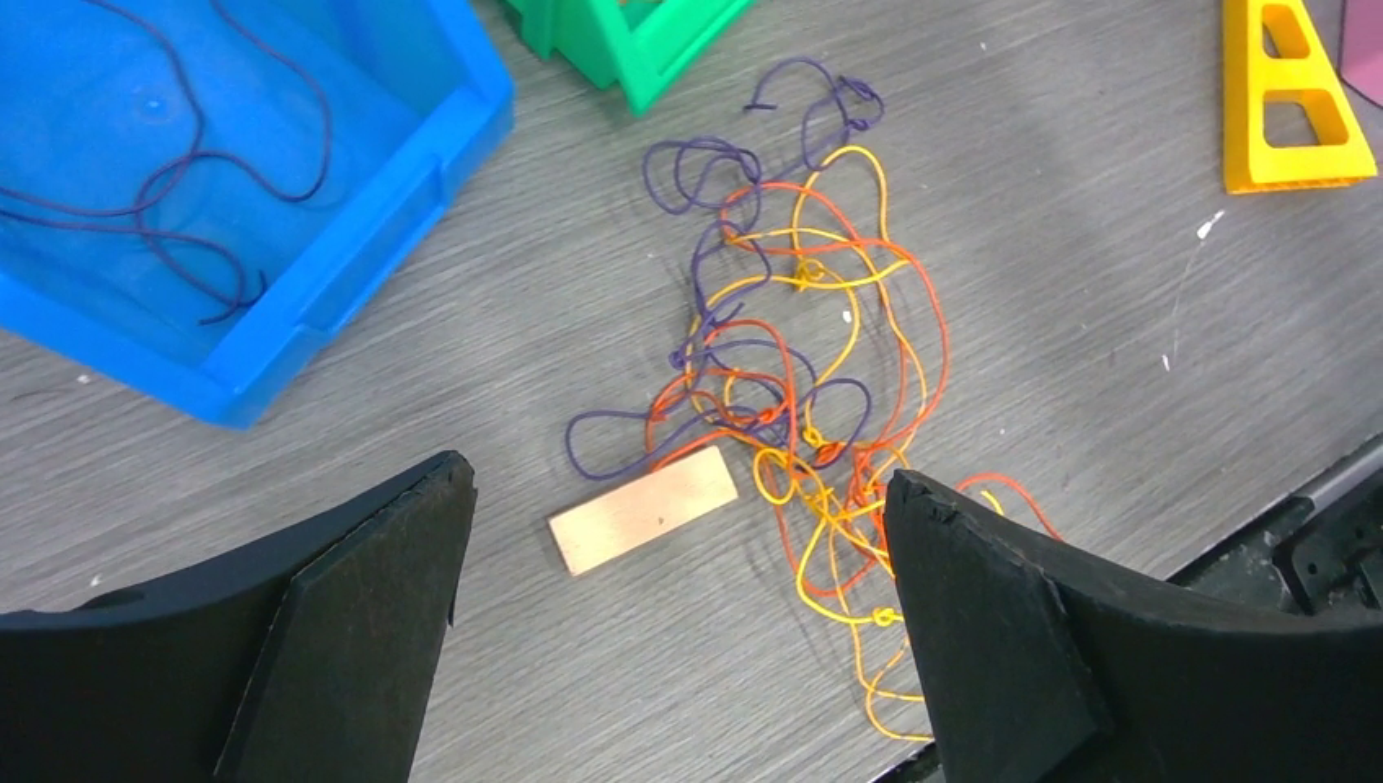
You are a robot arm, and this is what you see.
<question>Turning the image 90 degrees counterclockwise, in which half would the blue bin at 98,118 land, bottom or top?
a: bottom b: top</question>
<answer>a</answer>
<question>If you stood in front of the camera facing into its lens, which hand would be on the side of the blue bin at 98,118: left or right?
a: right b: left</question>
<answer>a</answer>
